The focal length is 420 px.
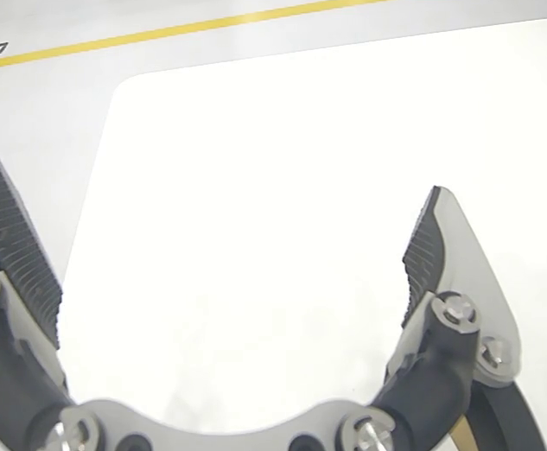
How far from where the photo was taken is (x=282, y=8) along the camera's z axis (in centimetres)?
188.8

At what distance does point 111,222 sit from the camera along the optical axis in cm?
32.8

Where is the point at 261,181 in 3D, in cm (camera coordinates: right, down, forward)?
(-1.0, -3.6, 33.9)

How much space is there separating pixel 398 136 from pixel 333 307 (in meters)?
0.162

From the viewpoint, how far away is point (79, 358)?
0.882 ft

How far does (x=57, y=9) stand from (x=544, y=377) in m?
2.663

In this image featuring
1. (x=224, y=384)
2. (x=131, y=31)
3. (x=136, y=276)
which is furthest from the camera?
(x=131, y=31)

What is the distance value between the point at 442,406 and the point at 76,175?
1410 millimetres

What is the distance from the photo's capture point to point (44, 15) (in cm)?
206.4

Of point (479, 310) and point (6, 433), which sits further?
point (479, 310)

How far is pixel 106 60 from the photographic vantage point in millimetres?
1714

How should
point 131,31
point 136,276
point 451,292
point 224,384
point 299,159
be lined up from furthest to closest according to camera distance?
point 131,31 > point 299,159 > point 136,276 > point 224,384 > point 451,292

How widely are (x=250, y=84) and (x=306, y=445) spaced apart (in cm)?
38.9

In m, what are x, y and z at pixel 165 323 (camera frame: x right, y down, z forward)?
(-0.072, 0.065, 0.278)

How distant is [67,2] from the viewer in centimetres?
214.8

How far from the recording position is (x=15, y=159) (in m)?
1.369

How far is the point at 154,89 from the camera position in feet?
1.376

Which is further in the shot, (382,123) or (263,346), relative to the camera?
(382,123)

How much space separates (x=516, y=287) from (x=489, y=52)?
0.256 meters

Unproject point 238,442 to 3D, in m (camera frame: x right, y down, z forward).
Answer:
(-0.005, 0.032, 0.065)

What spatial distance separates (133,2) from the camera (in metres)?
2.077

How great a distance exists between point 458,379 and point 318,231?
0.228 metres

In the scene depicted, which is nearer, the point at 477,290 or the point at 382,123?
the point at 477,290
